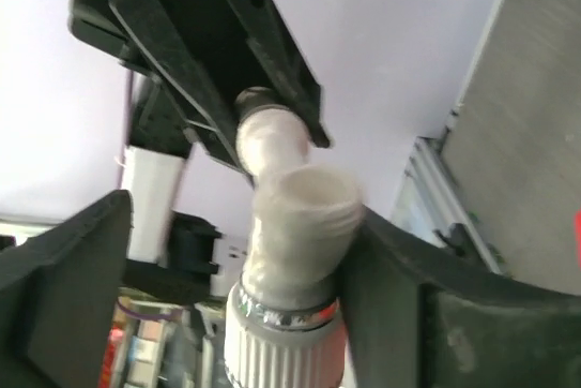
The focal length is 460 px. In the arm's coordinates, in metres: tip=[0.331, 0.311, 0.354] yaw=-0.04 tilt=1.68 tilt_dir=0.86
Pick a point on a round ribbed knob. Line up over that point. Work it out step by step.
Round ribbed knob: at (284, 360)
Spot straight below the gripper: right of the image
Error right in the image ≈ -0.025 m
Error up in the image ≈ -0.040 m
Image right, in the arm's axes = (cos(yaw), sin(yaw)) = (cos(-0.04), sin(-0.04)) = (0.999, -0.040)
Image up, in the arm's axes = (-sin(yaw), cos(yaw)) = (0.040, 0.999)
Move = error right × image right + error up × image up = -0.025 × (0.999, -0.040) + (-0.040) × (0.040, 0.999) = (-0.027, -0.039) m
Target = tip + move = (0.331, 0.311) + (-0.027, -0.039) = (0.304, 0.272) m
Length of the move = √((-0.027)² + (-0.039)²) = 0.047 m
Lined up before the move (within 0.02 m)? 0.047 ≥ 0.02, so no
